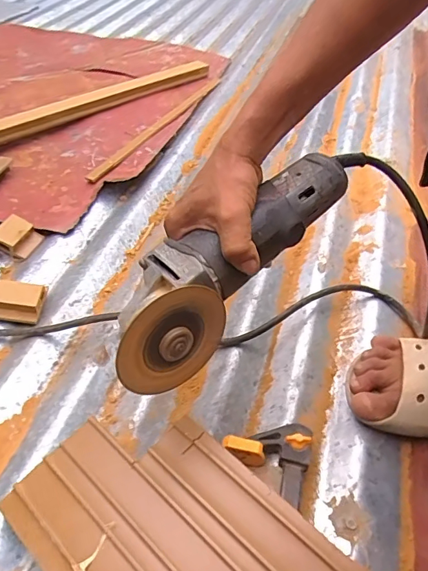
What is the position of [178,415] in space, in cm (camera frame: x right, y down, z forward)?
(-3.9, 14.3, 48.8)

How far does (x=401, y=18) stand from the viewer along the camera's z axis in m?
0.368

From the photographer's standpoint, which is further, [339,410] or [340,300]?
[340,300]

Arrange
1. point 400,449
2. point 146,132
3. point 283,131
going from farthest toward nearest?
point 146,132, point 400,449, point 283,131

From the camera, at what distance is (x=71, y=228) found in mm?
675

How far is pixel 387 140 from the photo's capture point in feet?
2.924

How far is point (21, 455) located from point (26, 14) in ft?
4.739

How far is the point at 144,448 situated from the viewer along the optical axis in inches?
17.88

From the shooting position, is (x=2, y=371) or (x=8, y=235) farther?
(x=8, y=235)

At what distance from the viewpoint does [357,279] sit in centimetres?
63.6

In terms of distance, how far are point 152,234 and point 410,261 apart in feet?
1.281

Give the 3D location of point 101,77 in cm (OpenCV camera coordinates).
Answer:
(-25.9, -47.8, 102.9)

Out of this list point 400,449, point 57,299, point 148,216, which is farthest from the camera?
point 148,216

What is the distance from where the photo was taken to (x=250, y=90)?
1.062 metres

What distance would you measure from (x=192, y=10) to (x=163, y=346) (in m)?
1.400

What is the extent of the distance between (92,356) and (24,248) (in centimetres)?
23.1

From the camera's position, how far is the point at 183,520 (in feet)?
1.200

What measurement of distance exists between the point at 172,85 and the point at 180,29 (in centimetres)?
41.9

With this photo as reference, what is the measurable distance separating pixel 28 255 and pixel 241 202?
40.6 centimetres

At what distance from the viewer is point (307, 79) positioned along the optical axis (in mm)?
376

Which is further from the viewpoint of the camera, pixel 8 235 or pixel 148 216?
pixel 148 216

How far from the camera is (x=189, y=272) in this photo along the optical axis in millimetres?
362

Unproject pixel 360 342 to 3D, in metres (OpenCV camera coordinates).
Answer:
(0.181, 0.070, 0.555)
